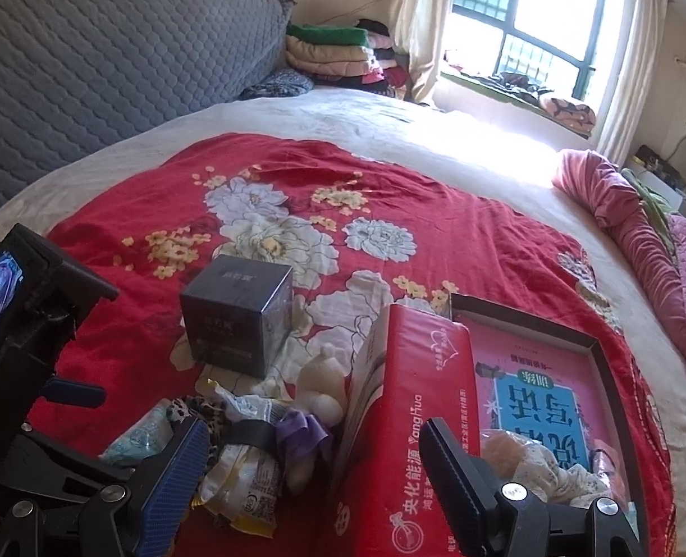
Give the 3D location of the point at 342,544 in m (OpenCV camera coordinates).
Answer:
(0.002, 0.119, 0.123)

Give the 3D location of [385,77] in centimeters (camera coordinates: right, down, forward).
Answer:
(27.2, -121.2, 182.2)

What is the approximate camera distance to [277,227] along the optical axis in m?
0.468

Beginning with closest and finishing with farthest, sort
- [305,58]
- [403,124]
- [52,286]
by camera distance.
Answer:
[52,286] < [403,124] < [305,58]

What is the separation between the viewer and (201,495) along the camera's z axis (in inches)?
6.11

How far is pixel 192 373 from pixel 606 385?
17.71 inches

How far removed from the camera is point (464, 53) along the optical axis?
2731 millimetres

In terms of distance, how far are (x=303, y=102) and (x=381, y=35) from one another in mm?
1409

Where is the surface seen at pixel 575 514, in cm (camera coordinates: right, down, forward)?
(6.5, 5.9, 6.1)

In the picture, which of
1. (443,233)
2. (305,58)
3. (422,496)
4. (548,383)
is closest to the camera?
(422,496)

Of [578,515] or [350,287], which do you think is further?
[350,287]

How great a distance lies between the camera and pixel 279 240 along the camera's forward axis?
440 millimetres

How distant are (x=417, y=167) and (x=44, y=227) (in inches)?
29.95

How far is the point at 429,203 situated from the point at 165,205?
1.465 ft

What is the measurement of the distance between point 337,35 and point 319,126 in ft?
3.762

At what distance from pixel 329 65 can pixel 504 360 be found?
1.845 meters

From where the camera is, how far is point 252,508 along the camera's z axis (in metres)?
0.167

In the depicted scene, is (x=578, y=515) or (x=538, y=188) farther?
(x=538, y=188)

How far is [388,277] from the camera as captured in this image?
0.408m

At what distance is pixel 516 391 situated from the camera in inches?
11.93

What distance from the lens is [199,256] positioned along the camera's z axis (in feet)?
1.256

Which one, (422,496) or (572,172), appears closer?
(422,496)

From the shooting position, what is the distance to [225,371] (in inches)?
11.00
